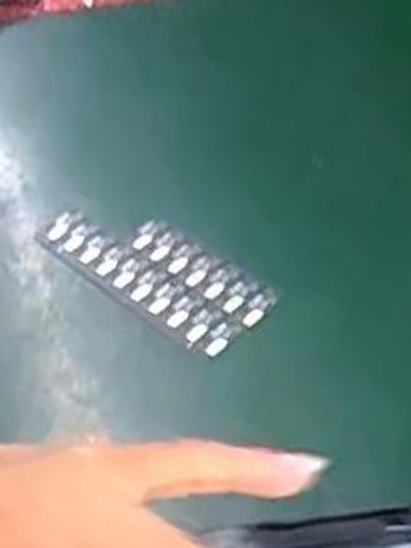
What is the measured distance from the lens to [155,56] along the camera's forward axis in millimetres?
789

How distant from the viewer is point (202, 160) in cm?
75.6

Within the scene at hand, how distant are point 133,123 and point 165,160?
4.2 cm

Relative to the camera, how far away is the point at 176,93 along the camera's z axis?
0.77m

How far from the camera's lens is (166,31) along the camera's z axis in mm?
780

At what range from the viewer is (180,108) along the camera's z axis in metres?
0.77

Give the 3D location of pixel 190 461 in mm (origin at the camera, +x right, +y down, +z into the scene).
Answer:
(-4, 49, 259)

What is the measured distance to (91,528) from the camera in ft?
0.79

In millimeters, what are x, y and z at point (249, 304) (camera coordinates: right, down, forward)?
(16, 12, 386)

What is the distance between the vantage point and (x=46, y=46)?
84.0 centimetres

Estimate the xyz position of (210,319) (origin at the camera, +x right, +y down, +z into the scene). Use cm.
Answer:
(0.2, 1.7, 38.2)

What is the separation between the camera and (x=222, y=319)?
1.255 feet

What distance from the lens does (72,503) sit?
0.24 m
